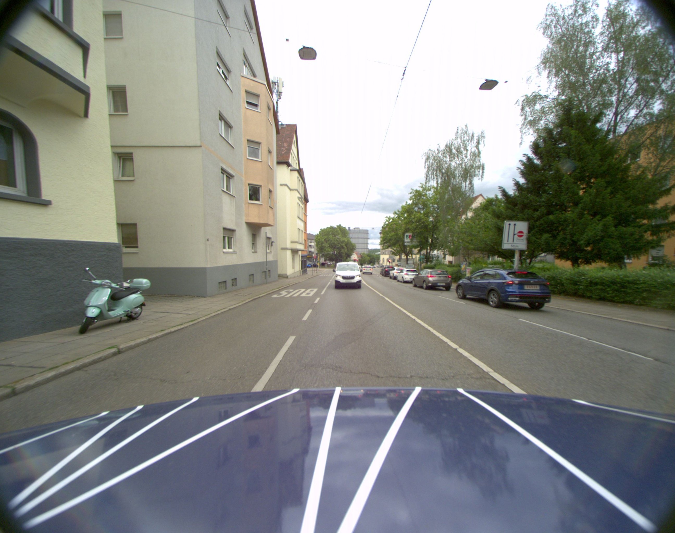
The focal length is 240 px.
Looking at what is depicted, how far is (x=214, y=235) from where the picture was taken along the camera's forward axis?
38.6ft

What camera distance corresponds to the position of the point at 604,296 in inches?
370

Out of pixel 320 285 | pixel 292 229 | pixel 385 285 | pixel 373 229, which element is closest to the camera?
pixel 320 285

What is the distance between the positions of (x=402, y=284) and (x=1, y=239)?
22.8 metres

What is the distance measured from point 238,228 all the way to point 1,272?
1043cm

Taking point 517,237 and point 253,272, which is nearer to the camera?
point 517,237

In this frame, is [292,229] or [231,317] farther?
[292,229]

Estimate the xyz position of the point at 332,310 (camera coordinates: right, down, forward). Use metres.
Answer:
(-0.24, 1.51, 8.62)

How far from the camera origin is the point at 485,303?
958cm

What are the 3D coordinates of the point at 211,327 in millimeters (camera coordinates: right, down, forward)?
(-3704, 1680, 6901)

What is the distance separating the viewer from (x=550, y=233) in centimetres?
1512

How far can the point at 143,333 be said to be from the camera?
232 inches

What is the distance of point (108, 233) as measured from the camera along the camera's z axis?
656 centimetres

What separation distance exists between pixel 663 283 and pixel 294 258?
30.7 m

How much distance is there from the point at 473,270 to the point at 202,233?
60.6ft

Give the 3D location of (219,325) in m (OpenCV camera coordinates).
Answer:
(-3.55, 1.66, 7.05)

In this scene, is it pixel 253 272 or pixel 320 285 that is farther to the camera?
pixel 320 285

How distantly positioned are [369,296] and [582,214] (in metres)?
11.0

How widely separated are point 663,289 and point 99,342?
15836mm

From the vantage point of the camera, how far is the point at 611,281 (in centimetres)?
910

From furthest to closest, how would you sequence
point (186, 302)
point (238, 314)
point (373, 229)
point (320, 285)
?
point (373, 229) > point (320, 285) > point (186, 302) > point (238, 314)

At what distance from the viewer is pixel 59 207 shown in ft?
17.8

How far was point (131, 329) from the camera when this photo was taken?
20.6 feet
